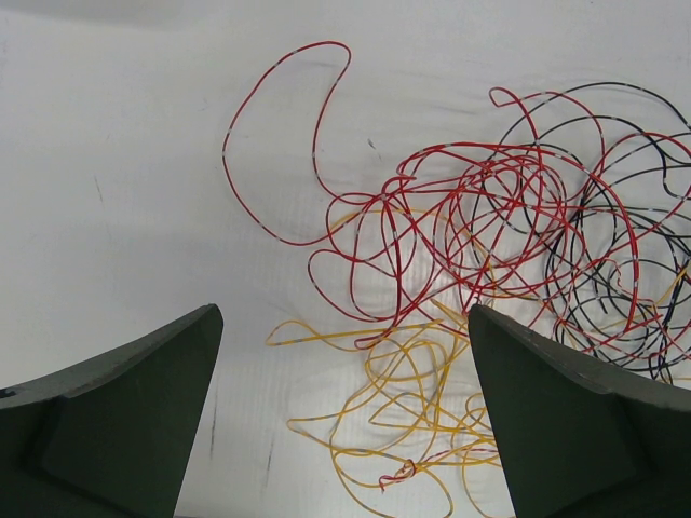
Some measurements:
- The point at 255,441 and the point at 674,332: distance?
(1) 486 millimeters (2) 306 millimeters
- (2) 306 millimeters
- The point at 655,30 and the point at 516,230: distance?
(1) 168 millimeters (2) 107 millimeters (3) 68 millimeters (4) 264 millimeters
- (1) 168 millimeters
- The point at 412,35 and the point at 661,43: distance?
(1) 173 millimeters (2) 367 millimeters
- (1) 173 millimeters
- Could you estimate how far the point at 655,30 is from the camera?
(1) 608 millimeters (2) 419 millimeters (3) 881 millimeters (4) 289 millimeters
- (4) 289 millimeters
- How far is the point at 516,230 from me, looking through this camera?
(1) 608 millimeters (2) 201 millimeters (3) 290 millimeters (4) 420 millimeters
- (3) 290 millimeters
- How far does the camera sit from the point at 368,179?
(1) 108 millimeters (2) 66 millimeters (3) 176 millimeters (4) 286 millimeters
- (4) 286 millimeters
